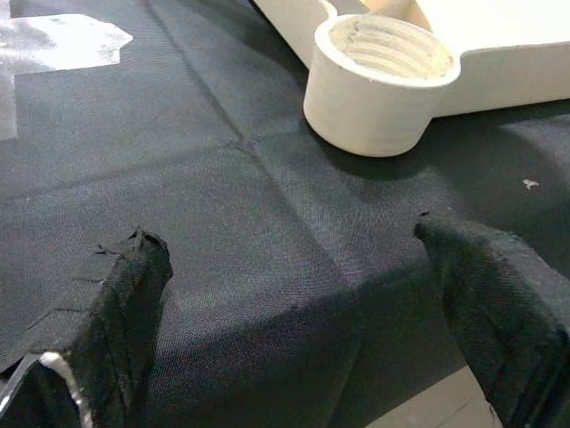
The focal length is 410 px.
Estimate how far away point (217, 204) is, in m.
0.145
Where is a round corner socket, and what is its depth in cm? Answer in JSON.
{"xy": [370, 90], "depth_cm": 14.2}
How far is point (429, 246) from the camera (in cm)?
10.2
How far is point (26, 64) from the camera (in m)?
0.184
